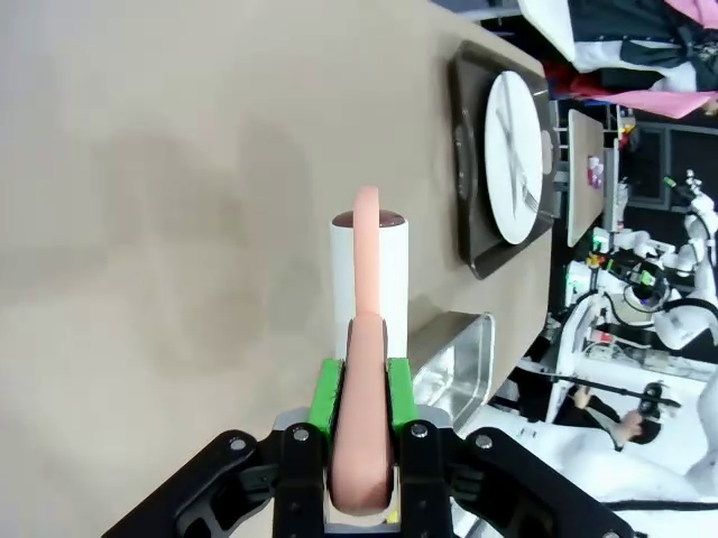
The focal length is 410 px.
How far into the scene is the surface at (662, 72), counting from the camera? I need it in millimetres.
1099

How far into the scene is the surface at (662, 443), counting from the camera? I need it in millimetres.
2793

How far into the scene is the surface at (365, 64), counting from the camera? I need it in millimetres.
316

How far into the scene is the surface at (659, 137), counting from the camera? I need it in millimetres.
3255

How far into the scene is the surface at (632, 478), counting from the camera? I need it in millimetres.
615

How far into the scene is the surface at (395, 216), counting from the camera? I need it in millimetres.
213

